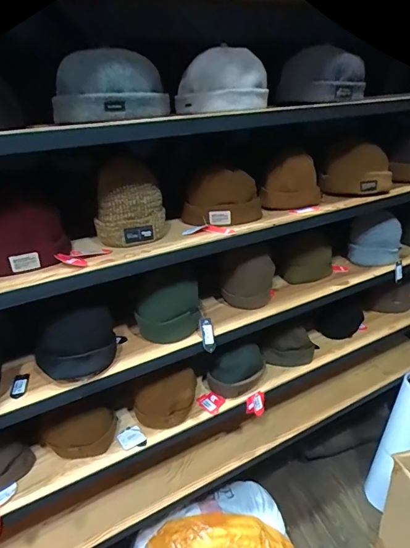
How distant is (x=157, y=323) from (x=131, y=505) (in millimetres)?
515

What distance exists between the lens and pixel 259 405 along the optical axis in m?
1.001

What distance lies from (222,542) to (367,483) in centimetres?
74.0

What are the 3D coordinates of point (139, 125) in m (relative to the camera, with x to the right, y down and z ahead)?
(-0.105, -0.239, 0.615)

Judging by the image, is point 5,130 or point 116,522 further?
point 116,522

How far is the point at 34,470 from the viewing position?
834 mm

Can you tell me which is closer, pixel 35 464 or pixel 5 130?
pixel 5 130

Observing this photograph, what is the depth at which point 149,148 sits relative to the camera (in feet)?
2.826

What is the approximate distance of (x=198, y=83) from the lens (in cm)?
69.8

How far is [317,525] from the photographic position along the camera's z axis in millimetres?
1494

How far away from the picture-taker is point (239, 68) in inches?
26.06

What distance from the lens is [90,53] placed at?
22.81 inches

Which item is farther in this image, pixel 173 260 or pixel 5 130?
pixel 173 260

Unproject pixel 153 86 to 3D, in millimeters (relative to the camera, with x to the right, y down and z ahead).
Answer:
(-84, -307, 626)

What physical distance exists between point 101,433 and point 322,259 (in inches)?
27.83

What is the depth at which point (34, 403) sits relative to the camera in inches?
27.62

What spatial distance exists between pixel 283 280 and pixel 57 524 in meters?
0.847

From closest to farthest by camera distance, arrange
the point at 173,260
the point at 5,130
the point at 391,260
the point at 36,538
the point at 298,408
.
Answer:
the point at 5,130 → the point at 173,260 → the point at 36,538 → the point at 391,260 → the point at 298,408

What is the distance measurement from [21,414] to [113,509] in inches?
17.78

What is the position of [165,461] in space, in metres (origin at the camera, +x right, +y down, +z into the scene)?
(-0.113, 0.538, 1.097)

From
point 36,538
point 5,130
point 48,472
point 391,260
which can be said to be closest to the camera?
point 5,130

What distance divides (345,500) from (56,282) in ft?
4.973

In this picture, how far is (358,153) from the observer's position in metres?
0.933
